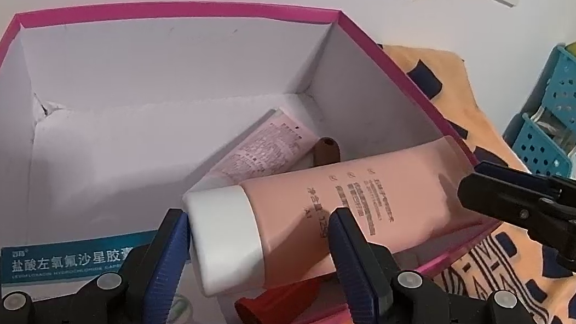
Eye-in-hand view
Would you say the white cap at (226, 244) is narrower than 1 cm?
No
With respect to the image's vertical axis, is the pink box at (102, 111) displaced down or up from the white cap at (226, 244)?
Up
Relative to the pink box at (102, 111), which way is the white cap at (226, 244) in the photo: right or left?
Right
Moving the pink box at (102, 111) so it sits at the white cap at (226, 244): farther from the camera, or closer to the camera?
Closer
